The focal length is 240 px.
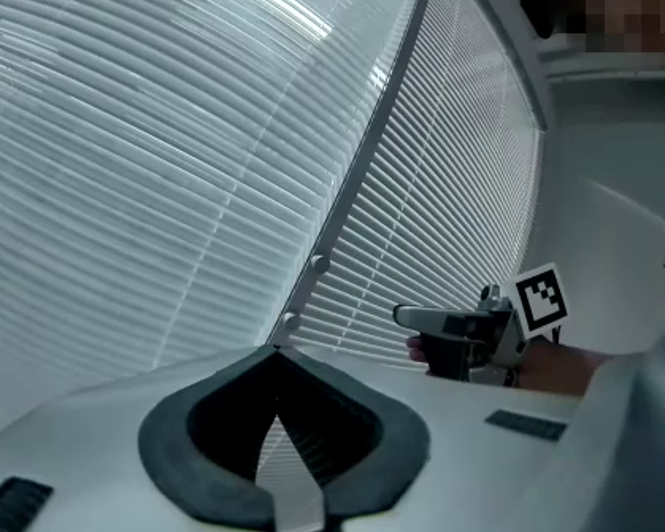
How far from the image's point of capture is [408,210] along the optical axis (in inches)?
20.92

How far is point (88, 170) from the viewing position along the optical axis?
0.623ft

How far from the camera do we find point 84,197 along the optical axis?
0.197 m

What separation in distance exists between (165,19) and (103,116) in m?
0.175

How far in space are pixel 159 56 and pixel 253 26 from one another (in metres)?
0.158

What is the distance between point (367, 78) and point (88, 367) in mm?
717

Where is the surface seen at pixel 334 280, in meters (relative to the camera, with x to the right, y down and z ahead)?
(0.003, 0.027, 0.458)

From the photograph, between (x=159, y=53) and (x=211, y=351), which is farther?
(x=211, y=351)

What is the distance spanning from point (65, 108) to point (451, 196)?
32.13 inches

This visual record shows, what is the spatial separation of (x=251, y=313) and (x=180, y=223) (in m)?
0.187

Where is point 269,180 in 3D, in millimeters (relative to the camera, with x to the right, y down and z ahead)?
(-94, -131, 339)

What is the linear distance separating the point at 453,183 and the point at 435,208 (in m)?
0.105

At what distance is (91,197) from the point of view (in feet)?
0.664

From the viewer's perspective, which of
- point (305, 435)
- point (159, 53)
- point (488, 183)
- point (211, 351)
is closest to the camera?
point (305, 435)

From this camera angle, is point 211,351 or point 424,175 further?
point 424,175

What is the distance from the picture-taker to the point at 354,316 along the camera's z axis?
1.705 ft

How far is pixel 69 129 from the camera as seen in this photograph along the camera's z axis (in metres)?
0.156

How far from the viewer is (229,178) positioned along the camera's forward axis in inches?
12.01

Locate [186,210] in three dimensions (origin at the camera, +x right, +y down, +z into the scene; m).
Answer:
(-0.200, -0.075, 0.283)

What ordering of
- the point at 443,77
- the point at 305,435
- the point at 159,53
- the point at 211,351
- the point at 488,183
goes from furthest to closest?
the point at 488,183, the point at 443,77, the point at 211,351, the point at 159,53, the point at 305,435

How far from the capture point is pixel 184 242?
0.293 meters

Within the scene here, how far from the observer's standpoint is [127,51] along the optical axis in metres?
0.165

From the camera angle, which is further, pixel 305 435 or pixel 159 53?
pixel 159 53
